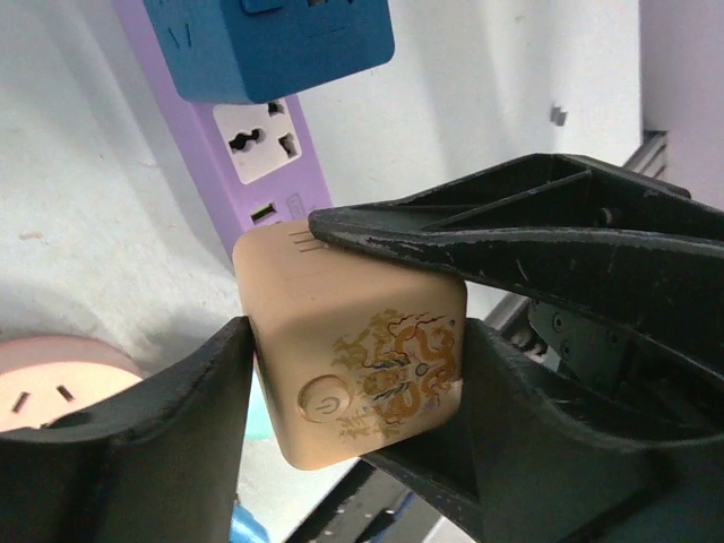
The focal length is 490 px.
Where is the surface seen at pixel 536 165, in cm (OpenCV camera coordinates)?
(5.4, -3.3, 14.9)

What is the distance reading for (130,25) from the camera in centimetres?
18.6

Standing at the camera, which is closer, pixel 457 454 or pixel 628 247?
pixel 628 247

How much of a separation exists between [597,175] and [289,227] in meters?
0.088

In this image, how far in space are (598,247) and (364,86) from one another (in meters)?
0.212

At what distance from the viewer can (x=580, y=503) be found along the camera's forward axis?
0.059m

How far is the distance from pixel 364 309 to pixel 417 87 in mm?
225

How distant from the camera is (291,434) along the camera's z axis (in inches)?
5.11

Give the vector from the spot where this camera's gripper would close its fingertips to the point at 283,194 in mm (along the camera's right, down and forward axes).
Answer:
(-35, -53, 72)

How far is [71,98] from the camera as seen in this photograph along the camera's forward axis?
0.186 m

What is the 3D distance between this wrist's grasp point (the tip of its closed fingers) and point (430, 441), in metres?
0.041

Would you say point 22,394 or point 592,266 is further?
point 22,394

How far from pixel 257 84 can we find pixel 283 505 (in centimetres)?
26.4

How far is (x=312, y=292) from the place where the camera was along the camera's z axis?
120 millimetres

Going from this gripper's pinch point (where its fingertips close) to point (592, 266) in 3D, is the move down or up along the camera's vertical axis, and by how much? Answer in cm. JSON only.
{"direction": "up", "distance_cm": 1.9}

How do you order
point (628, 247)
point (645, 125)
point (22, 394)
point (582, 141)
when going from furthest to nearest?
point (645, 125) > point (582, 141) > point (22, 394) > point (628, 247)

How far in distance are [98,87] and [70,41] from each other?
0.018m

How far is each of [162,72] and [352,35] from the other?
84 millimetres

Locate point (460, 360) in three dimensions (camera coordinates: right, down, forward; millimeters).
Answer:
(24, 22, 118)

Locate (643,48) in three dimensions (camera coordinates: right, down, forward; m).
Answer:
(0.328, -0.261, 0.557)

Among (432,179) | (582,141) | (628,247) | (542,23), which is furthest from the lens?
(582,141)

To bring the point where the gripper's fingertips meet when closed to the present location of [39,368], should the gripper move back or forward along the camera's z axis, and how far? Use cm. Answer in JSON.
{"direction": "forward", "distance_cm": 2.4}

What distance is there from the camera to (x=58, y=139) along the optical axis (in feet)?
0.609

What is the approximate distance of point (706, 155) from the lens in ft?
1.906

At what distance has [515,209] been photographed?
0.132 metres

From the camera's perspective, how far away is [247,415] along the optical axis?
4.21 inches

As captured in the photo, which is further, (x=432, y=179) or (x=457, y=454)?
(x=432, y=179)
